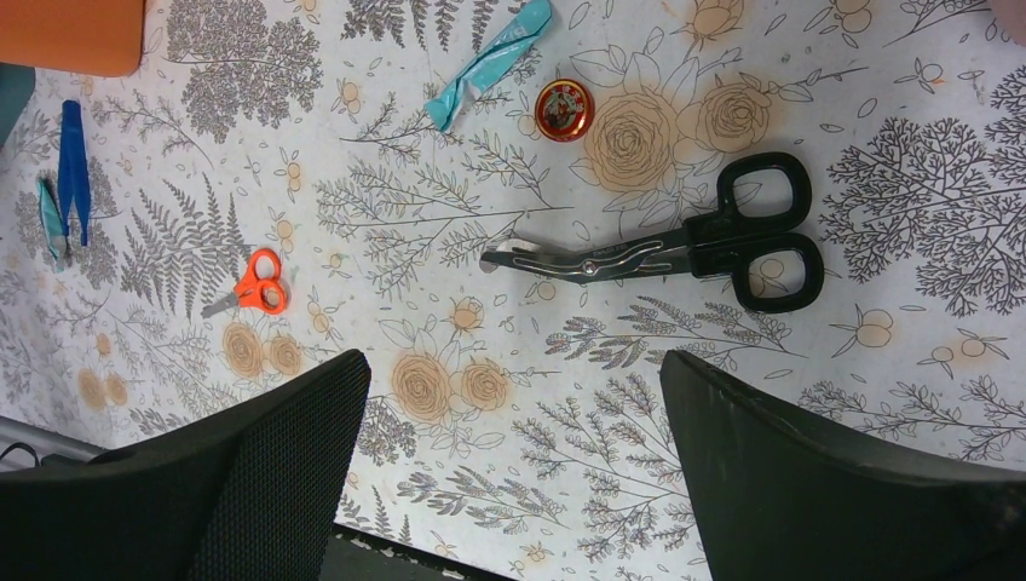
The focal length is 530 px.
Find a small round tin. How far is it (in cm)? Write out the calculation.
Pixel: (564, 109)
Opposite edges: (564, 79), (564, 141)
Size in pixels = 141 - 79 = 62 px
Actual size ≈ 2.6 cm
Distance from the camera = focal length * actual size / size in pixels = 530 * 2.6 / 62 = 22.2 cm
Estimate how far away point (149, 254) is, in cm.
38.1
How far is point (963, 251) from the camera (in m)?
0.18
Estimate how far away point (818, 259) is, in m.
0.20
